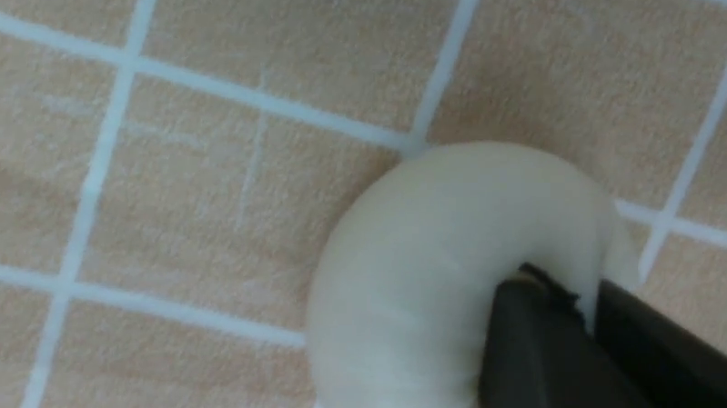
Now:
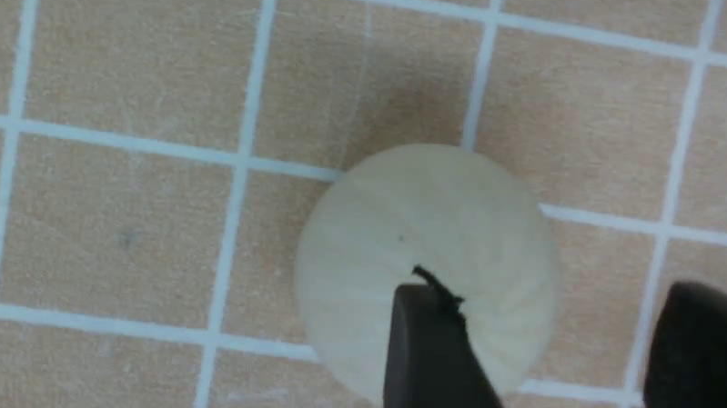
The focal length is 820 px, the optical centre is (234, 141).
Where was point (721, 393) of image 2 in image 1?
on the gripper
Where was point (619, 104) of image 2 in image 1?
out of view
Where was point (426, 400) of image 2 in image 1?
on the gripper
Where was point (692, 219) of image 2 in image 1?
out of view
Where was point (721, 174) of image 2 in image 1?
out of view
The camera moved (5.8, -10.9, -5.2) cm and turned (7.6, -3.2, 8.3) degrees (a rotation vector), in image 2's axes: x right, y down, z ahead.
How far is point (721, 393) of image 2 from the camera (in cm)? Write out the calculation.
Match in image 1: it moves with the camera, so can't triangulate
Estimated depth ≈ 10.3 cm
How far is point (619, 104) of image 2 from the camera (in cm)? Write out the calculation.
Match in image 1: out of view, so can't triangulate
Estimated depth ≈ 18.0 cm
